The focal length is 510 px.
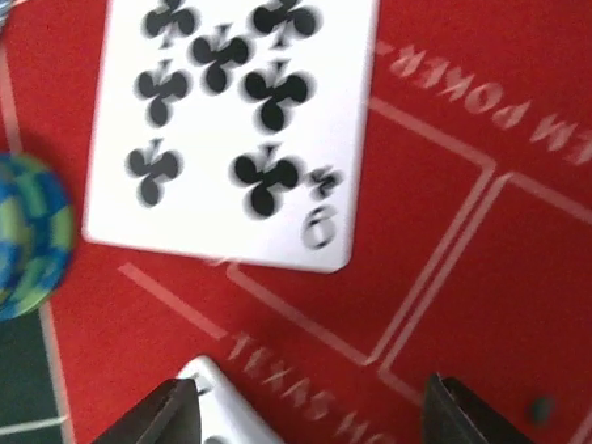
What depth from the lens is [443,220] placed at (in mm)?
98

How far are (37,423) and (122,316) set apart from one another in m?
0.035

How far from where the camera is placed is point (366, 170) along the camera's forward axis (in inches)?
4.02

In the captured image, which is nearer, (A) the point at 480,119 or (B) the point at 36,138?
(A) the point at 480,119

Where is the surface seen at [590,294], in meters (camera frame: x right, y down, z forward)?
(0.053, 0.013, 0.090)

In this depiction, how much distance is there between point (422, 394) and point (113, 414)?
0.069 meters

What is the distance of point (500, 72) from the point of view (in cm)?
9.6

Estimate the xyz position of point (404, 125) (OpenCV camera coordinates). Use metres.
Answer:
(0.021, -0.019, 0.101)

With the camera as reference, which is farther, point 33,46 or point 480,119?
point 33,46

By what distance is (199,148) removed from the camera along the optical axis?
0.111 meters

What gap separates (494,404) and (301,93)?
0.233 feet

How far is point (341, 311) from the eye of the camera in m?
0.102

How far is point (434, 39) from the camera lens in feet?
0.327

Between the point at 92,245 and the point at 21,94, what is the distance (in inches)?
1.70

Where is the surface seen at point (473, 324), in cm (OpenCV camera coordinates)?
(3.3, 1.9, 9.5)

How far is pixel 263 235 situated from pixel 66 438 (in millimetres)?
68

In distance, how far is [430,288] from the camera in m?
0.098

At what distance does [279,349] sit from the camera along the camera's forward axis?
0.105m

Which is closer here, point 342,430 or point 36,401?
point 342,430

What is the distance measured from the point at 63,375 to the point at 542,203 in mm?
110

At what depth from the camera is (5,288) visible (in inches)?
4.34
